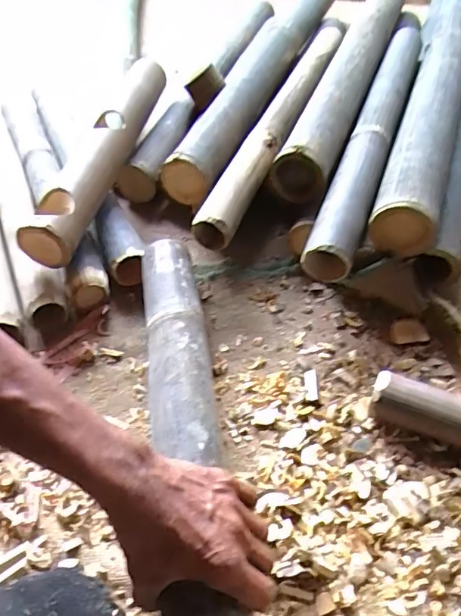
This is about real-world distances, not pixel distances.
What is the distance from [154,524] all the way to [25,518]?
233 mm

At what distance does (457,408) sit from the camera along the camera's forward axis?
0.51 m

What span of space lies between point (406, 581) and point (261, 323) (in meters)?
0.33

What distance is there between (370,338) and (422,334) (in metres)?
0.06

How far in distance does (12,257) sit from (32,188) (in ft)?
0.43

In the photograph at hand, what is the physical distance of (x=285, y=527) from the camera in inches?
19.27

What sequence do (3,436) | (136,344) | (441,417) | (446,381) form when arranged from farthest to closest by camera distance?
(136,344), (446,381), (441,417), (3,436)

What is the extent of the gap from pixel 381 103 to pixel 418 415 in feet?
1.63

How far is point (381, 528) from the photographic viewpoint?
1.598ft

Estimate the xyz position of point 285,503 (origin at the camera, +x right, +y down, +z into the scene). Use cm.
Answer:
(5.7, 20.4, 51.0)

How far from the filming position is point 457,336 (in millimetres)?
597

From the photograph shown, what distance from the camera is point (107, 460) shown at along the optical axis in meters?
0.35

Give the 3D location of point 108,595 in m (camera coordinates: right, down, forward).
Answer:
(-0.116, 0.274, 0.459)

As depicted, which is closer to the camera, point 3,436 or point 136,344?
point 3,436

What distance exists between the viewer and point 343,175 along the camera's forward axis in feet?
2.21

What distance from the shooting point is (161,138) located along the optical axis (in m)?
0.85

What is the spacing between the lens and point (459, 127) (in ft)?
2.60

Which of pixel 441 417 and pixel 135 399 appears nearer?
pixel 441 417

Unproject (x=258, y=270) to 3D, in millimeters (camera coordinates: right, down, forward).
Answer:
(41, -55, 721)

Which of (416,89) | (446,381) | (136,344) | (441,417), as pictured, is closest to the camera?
(441,417)

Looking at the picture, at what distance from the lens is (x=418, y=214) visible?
596 mm

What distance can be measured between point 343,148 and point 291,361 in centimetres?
33.0
